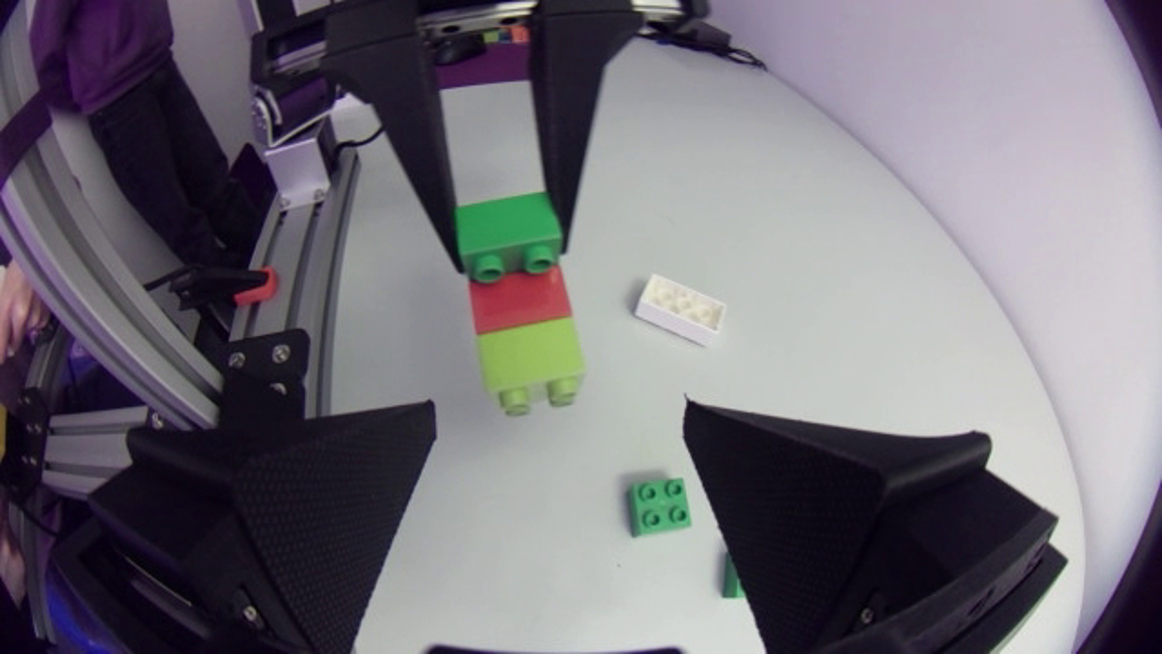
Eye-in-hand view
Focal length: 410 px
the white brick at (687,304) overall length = 6.6 centimeters
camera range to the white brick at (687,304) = 30.6 centimeters
